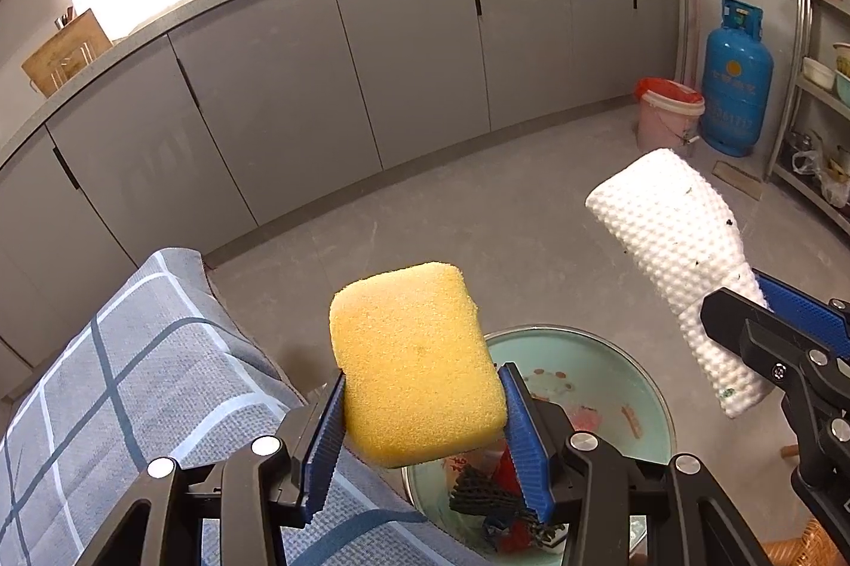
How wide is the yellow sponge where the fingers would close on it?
Approximately 4.5 centimeters

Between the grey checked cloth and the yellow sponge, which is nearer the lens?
The yellow sponge

